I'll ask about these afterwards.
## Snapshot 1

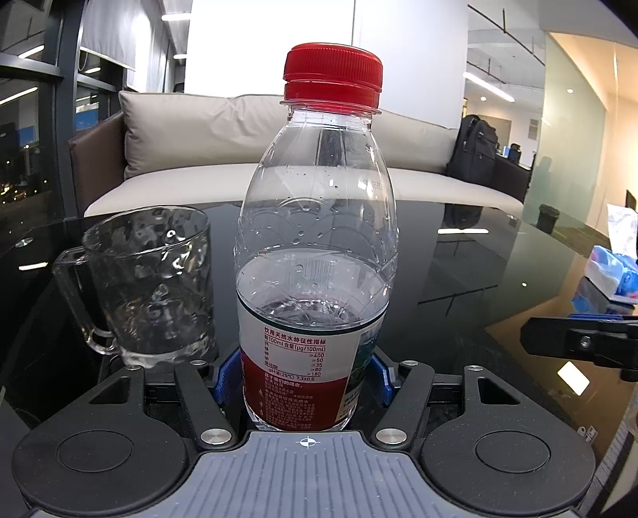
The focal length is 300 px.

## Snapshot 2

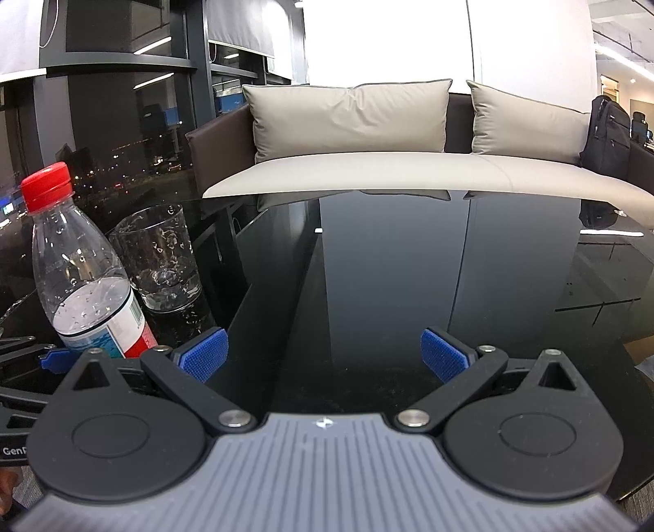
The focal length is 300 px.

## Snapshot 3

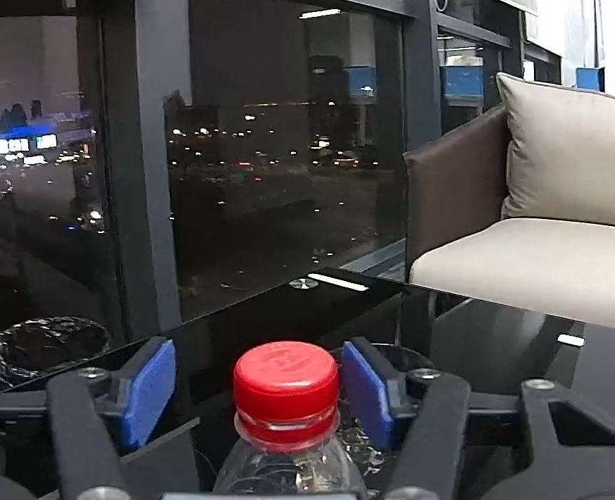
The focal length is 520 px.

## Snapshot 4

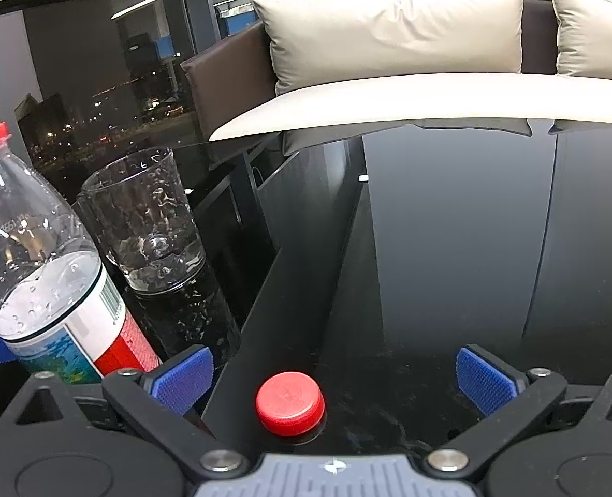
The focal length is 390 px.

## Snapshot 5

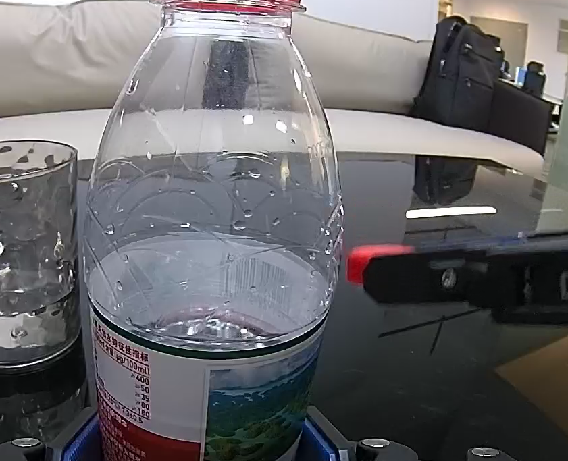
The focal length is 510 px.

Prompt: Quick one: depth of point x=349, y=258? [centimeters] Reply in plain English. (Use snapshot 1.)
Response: Maybe 8.9 centimeters.

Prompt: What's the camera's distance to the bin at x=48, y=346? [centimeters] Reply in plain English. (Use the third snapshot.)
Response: The bin at x=48, y=346 sits about 111.4 centimeters away.

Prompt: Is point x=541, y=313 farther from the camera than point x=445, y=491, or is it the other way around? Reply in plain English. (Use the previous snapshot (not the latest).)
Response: The more distant is point x=541, y=313.

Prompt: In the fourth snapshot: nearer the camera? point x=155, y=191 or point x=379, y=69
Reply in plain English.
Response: Point x=155, y=191 is closer to the camera.

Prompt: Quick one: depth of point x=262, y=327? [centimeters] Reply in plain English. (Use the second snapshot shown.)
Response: Roughly 31.0 centimeters.

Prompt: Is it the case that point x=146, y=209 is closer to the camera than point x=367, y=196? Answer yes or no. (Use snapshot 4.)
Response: Yes

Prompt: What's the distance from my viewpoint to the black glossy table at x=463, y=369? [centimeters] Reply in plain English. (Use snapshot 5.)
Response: Somewhere near 27.3 centimeters.

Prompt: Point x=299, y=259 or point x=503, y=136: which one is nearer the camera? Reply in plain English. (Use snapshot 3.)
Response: That would be point x=503, y=136.

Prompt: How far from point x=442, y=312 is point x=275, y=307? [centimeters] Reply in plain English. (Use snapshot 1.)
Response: About 23.4 centimeters apart.

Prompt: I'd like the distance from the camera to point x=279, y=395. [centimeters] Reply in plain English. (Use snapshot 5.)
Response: Looks like 10.6 centimeters.

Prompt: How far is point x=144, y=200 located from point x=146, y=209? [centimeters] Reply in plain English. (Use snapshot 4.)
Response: About 0.7 centimeters, straight-line.

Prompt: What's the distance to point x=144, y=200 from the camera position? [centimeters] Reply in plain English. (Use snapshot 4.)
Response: Point x=144, y=200 sits about 25.4 centimeters away.

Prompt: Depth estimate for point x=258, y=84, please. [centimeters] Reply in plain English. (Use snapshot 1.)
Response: Around 148.3 centimeters.

